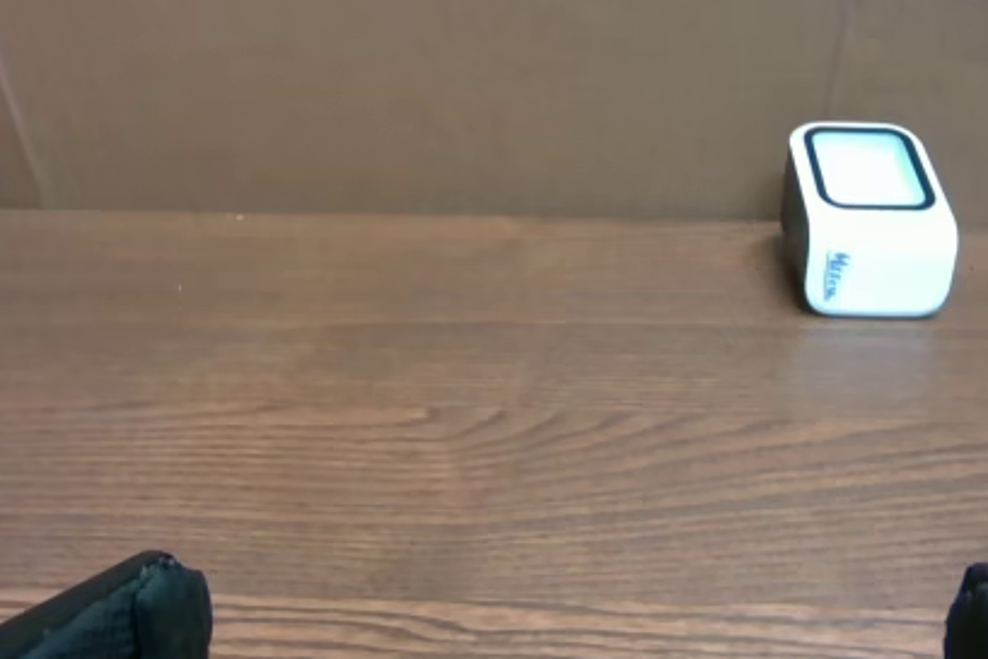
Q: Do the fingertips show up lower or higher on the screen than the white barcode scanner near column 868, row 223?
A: lower
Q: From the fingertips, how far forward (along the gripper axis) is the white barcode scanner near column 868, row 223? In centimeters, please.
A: 37.9
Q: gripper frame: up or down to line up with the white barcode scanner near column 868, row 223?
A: down
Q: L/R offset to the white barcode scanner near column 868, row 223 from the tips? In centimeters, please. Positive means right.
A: +18.1
